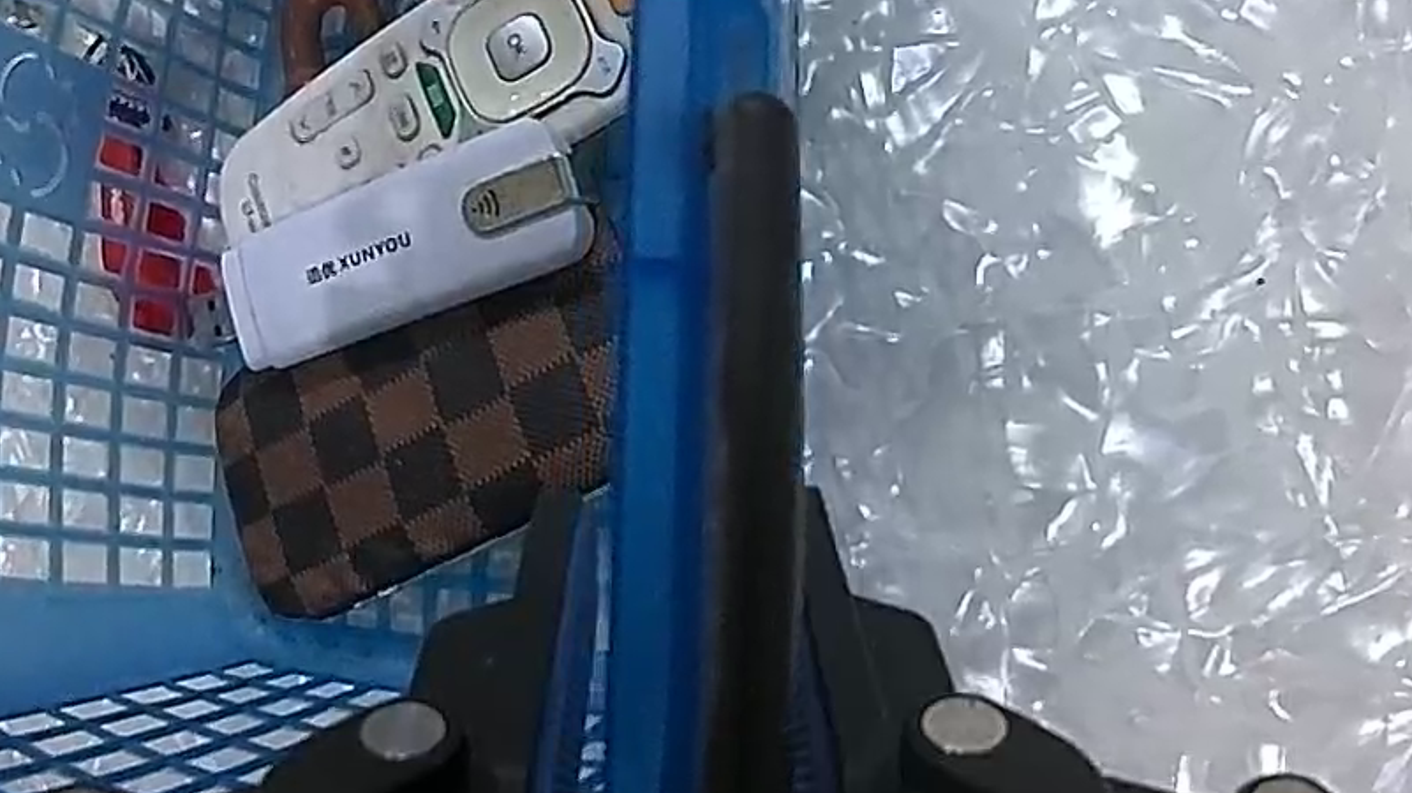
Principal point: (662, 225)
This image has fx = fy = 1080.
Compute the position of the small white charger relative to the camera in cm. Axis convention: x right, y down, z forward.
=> (-3.8, -0.6, 21.7)
